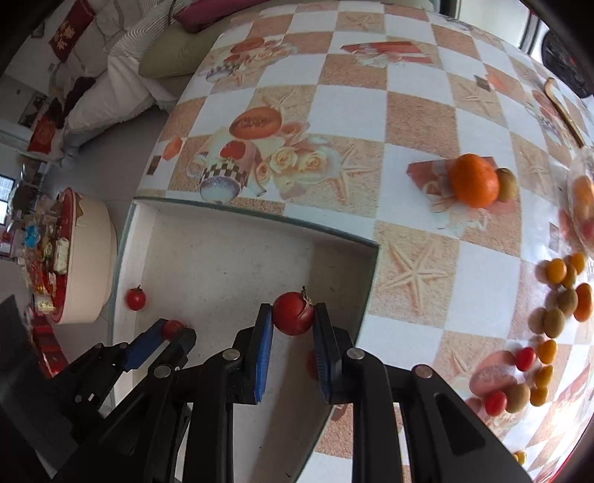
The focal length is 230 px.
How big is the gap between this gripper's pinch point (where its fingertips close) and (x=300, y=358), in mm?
41

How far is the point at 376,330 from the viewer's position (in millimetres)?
141

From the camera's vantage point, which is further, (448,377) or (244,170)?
(244,170)

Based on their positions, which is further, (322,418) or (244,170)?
(244,170)

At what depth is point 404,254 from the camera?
0.465 feet

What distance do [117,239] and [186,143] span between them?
1217mm

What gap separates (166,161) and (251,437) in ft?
0.950

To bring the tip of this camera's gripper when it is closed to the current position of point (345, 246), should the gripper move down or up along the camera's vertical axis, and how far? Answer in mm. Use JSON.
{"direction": "up", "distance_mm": 41}

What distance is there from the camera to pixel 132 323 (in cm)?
19.1

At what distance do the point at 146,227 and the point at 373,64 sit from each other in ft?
0.926

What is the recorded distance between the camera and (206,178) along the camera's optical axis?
19.2 cm

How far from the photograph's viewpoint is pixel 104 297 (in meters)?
0.927

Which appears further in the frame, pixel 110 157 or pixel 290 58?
pixel 110 157

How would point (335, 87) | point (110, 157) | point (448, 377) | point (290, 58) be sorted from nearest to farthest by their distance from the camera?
point (448, 377), point (335, 87), point (290, 58), point (110, 157)

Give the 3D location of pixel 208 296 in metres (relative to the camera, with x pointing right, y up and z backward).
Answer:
(-0.066, -0.035, -0.172)

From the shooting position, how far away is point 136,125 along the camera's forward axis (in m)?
1.143

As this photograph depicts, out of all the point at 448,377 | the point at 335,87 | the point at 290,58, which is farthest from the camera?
the point at 290,58

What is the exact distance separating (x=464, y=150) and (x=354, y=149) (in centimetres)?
9.7

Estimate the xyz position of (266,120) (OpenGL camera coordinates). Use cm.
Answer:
(-2.3, 12.1, -18.4)

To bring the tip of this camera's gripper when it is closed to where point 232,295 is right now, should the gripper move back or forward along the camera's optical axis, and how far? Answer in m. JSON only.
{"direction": "forward", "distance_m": 0.038}

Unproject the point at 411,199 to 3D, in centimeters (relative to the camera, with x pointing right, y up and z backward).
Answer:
(8.5, 3.9, -14.4)

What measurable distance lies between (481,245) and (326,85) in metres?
0.194

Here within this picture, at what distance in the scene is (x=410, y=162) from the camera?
147 millimetres

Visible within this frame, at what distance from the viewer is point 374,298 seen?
5.67 inches

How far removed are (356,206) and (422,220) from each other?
1.93 inches

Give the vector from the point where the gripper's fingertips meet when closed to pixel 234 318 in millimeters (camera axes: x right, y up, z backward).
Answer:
(-44, -13, -35)

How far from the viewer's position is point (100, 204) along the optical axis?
929 mm
